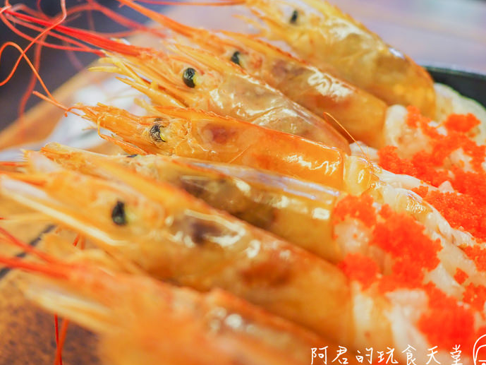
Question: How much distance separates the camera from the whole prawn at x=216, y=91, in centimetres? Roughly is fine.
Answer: 20 cm

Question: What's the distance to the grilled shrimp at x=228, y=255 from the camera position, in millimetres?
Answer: 154 mm

